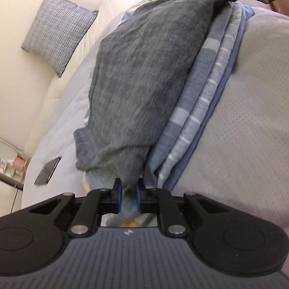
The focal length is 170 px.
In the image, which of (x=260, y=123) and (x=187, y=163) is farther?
(x=187, y=163)

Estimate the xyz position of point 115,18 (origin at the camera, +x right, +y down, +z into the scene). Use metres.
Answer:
(-0.102, -0.498, 0.506)

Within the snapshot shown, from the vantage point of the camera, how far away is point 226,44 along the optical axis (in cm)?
10.6

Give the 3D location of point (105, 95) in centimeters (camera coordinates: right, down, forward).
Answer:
(-4.4, -5.7, 18.0)

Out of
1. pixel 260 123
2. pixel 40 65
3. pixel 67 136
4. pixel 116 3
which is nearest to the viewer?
pixel 260 123

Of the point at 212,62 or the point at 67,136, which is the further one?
the point at 67,136

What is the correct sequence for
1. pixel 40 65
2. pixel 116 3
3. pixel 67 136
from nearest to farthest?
1. pixel 67 136
2. pixel 116 3
3. pixel 40 65

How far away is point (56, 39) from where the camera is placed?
65.0 cm

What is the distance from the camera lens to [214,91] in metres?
0.12

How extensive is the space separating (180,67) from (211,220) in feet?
0.35

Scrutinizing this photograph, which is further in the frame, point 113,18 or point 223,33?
point 113,18

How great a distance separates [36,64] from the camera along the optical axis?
0.83 metres

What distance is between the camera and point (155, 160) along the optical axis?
0.400ft

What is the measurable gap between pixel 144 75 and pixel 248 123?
8.6 cm

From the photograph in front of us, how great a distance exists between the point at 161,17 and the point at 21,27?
3.711 ft

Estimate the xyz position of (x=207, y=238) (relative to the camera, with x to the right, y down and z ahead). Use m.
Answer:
(0.025, 0.036, 0.052)

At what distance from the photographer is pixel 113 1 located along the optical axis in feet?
1.83

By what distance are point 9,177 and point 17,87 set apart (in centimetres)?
129.7

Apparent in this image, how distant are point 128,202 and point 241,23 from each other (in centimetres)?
19.7

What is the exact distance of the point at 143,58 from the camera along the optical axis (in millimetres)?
130

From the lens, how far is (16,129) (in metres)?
1.17

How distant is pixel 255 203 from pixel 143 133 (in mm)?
90

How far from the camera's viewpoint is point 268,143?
76 millimetres
